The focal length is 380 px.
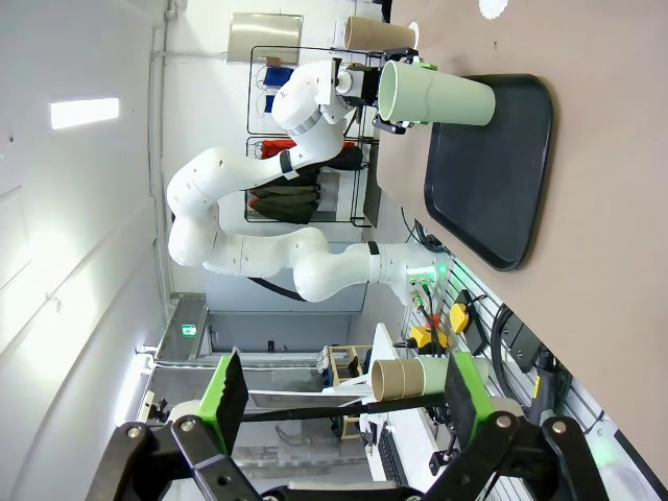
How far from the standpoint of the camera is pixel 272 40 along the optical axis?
3.682 meters

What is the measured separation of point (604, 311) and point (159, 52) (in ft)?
14.382

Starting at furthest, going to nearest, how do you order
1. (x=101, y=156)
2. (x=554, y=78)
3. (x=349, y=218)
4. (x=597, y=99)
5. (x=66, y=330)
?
(x=349, y=218), (x=101, y=156), (x=66, y=330), (x=554, y=78), (x=597, y=99)

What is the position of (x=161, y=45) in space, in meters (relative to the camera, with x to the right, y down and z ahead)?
(-1.926, -2.346, 3.384)

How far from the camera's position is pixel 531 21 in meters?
0.374

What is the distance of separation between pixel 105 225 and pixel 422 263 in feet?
9.968

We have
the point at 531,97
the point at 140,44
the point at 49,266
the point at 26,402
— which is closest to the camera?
the point at 531,97

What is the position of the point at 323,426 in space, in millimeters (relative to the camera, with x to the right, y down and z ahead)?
(-128, 1642, 3444)

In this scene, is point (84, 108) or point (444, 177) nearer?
point (444, 177)

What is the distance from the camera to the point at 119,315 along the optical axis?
3.377m

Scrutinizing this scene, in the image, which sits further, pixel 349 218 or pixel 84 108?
pixel 349 218

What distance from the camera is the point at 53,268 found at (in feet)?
7.036

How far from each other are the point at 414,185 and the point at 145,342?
167.69 inches

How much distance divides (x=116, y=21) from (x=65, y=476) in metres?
3.778

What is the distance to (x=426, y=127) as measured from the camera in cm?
75.1

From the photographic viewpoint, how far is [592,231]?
324mm

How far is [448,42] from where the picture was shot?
61.7cm

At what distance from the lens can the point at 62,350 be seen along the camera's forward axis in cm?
220.9

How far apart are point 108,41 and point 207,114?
1.591 meters

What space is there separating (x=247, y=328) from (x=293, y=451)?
255.4 centimetres

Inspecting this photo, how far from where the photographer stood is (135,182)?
351.2cm

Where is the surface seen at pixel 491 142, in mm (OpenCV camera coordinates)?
(230, -172, 510)
